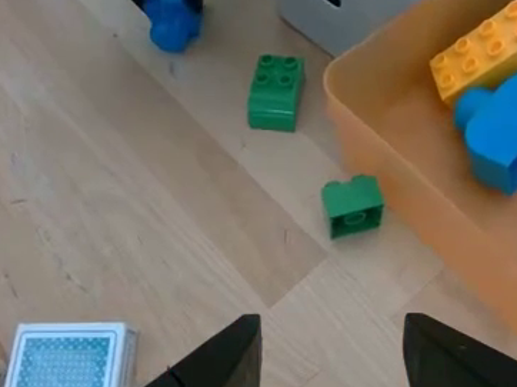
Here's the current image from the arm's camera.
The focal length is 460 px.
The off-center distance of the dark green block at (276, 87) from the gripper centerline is 1.8 centimetres left.
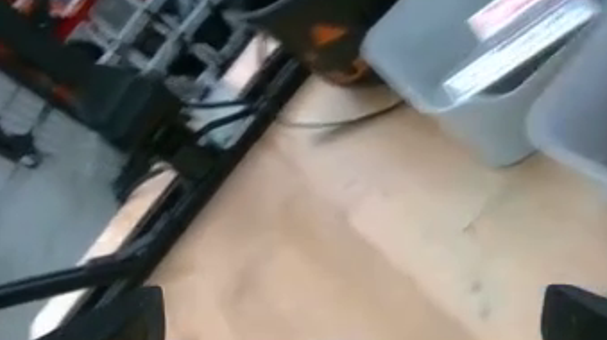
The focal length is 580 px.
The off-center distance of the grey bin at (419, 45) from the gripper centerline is 8.3 centimetres right.
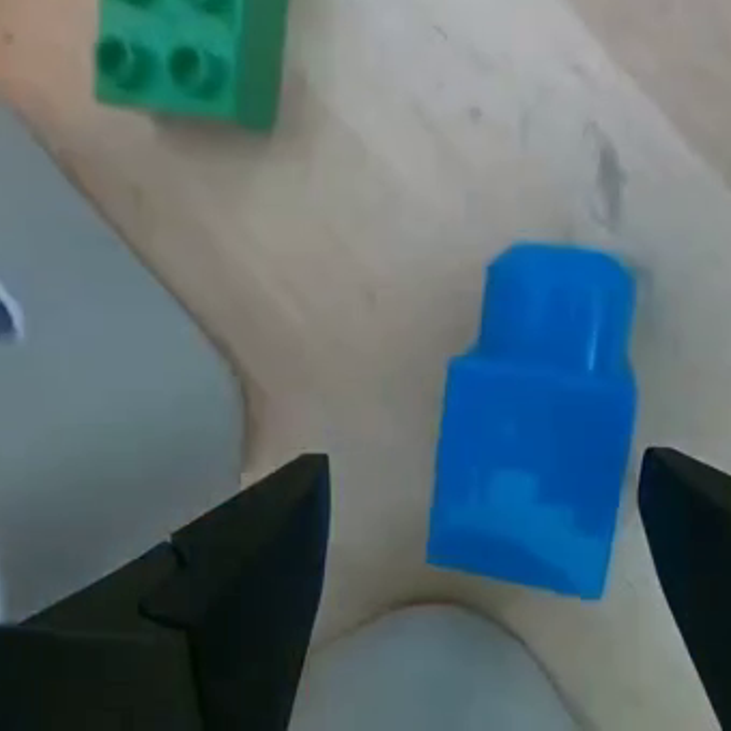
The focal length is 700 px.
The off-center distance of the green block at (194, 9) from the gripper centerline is 5.3 centimetres left.
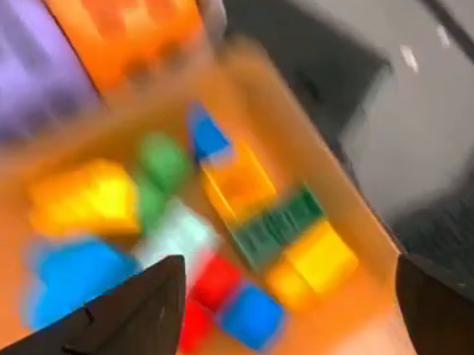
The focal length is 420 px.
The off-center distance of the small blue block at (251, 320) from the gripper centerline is 0.9 centimetres left.
